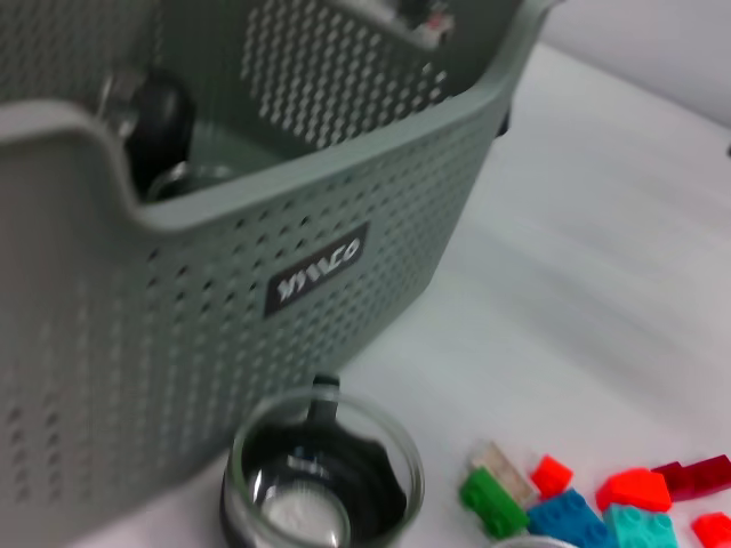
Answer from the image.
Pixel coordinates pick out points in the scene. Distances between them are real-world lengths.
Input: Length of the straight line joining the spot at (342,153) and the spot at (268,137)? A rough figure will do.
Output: roughly 28 centimeters
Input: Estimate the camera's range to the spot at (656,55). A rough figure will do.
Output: The spot at (656,55) sits about 83 centimeters away.
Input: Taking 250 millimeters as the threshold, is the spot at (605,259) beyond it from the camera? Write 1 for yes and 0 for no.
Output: 1
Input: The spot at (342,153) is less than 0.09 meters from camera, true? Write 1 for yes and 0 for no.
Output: 0
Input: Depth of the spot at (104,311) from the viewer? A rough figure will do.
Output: The depth is 19 centimeters.
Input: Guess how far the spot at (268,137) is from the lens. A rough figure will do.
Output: 49 centimeters.
